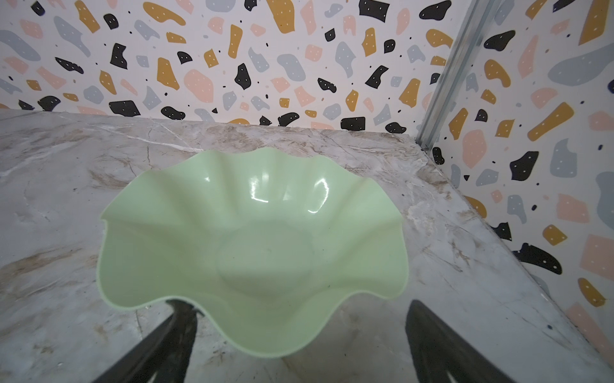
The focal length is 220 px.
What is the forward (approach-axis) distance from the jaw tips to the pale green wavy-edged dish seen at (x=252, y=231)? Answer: approximately 12.9 centimetres
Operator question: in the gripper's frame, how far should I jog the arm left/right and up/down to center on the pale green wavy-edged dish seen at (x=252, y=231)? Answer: 5.6 centimetres left / 5.5 centimetres down
